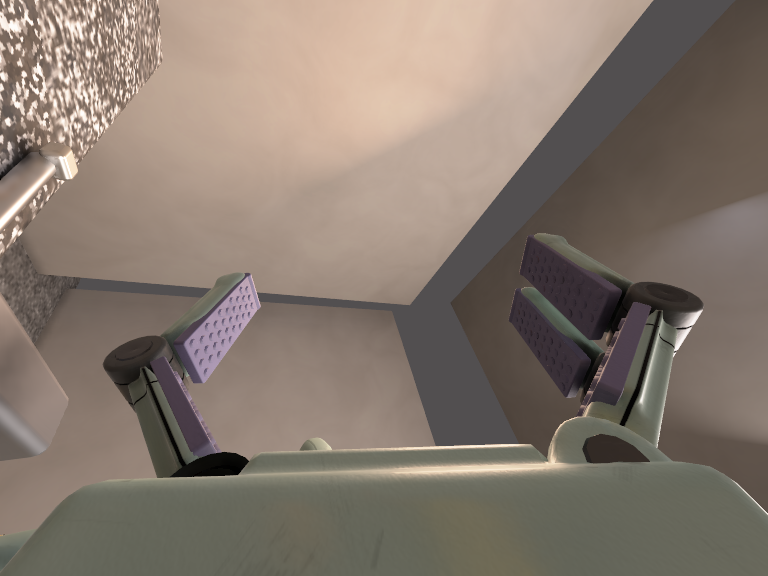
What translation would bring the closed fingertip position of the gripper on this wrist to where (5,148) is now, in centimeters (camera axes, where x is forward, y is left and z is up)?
(5.6, 25.2, 9.1)

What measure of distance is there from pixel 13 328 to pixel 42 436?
3.8cm

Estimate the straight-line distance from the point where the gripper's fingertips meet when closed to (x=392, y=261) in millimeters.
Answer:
2050

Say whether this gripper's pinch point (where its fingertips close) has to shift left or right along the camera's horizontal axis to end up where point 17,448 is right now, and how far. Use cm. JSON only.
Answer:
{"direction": "left", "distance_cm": 9.7}

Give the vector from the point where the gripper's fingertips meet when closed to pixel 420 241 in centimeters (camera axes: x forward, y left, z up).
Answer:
(194.6, -26.8, 34.2)

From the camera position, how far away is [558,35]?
1277mm

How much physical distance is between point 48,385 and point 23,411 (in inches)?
0.42

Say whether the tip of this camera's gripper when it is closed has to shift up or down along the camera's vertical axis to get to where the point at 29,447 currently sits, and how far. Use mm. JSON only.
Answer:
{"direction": "down", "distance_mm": 44}

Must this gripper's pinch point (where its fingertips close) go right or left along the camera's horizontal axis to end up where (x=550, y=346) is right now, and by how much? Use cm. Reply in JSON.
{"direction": "right", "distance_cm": 6.2}

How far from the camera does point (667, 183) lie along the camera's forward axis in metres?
1.65

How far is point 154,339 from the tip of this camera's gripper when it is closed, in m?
0.09

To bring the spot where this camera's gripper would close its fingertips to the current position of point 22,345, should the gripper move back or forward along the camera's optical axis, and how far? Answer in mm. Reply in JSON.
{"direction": "back", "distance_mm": 64}

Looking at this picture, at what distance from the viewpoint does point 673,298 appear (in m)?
0.07

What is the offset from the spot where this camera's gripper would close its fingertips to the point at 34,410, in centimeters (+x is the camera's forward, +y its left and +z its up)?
(-5.7, 9.2, -3.3)

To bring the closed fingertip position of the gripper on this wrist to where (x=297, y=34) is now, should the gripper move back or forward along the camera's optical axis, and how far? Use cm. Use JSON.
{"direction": "forward", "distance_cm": 93.1}

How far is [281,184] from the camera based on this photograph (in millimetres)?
1489

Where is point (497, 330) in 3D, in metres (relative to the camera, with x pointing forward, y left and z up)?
(2.579, -1.040, -0.390)

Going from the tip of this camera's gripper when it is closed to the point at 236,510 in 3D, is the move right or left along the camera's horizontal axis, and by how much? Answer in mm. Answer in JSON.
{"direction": "left", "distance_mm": 18}

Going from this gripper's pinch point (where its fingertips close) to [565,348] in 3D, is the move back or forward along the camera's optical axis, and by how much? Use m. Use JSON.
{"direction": "back", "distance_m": 0.033}
